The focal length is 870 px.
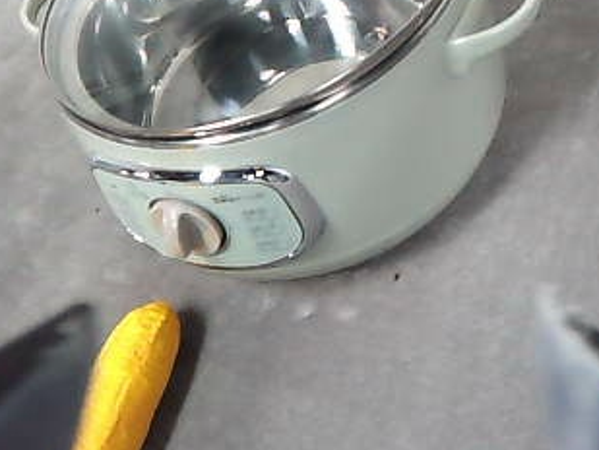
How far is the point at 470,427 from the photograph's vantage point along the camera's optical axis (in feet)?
1.370

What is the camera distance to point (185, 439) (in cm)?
46.2

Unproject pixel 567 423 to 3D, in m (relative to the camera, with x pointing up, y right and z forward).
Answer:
(-0.028, 0.037, 0.123)

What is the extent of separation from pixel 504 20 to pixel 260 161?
0.136 metres

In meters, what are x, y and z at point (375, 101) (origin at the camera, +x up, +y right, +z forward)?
(0.055, 0.034, 0.388)

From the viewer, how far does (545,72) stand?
1.720 ft

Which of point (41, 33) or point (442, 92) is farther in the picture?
point (41, 33)

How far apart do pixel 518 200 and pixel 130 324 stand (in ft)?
0.723

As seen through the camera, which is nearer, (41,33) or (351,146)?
(351,146)

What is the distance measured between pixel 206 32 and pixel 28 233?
18.1 cm

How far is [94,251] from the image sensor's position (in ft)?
1.830

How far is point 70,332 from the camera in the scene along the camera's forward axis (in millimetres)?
118

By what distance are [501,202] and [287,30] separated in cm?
16.6

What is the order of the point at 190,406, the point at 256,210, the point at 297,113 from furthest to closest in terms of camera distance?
the point at 190,406, the point at 256,210, the point at 297,113

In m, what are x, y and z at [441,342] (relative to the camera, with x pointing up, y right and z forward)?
(-0.059, 0.072, 0.447)

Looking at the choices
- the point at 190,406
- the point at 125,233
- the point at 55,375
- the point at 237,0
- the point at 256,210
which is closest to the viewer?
the point at 55,375

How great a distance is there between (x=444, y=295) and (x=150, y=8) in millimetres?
240

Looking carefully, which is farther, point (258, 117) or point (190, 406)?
point (190, 406)

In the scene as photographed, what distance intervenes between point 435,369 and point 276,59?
0.715 ft

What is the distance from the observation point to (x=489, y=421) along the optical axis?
1.364ft

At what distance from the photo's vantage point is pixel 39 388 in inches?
4.18

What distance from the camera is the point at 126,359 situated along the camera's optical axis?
0.458 m

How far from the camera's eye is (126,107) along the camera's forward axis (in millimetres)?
501
